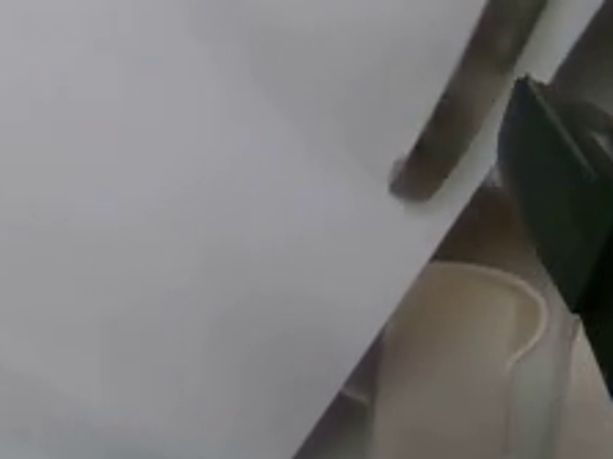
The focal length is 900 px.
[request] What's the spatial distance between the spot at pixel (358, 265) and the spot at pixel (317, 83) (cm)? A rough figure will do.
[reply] 10
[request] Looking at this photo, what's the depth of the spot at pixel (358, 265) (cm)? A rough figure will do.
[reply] 36
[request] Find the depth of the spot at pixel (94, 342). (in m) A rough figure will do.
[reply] 0.47
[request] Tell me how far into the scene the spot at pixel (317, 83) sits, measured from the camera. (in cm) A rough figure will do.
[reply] 28
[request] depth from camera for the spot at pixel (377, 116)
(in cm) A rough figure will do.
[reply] 29
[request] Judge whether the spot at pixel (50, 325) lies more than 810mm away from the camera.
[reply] No
